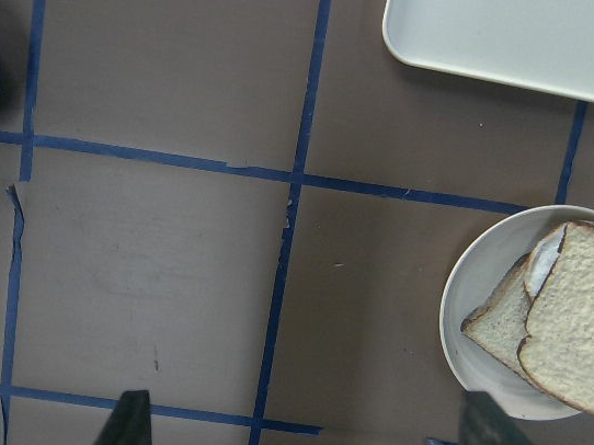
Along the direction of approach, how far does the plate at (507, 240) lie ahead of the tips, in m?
0.305 meters forward.

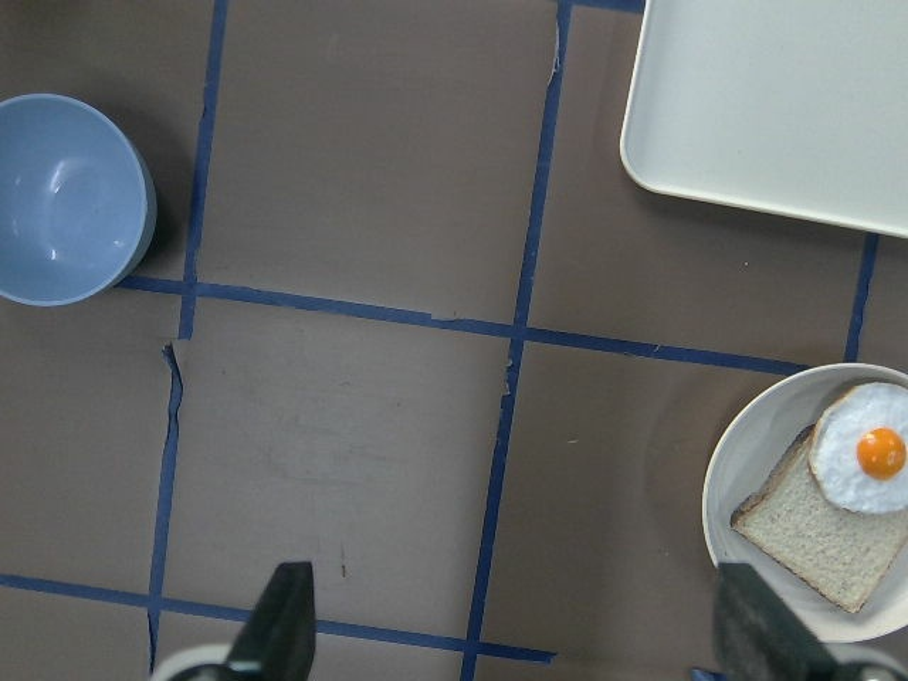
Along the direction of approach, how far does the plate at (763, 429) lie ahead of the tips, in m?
0.310 meters forward.

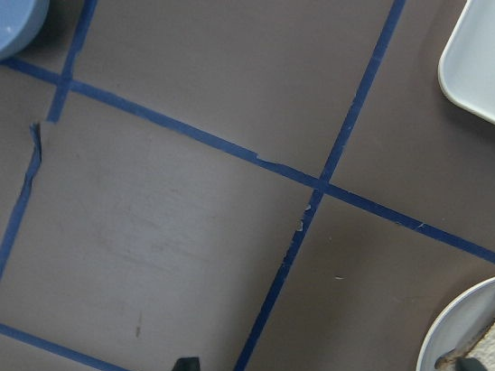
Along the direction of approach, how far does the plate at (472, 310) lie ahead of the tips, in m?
0.234 meters forward.

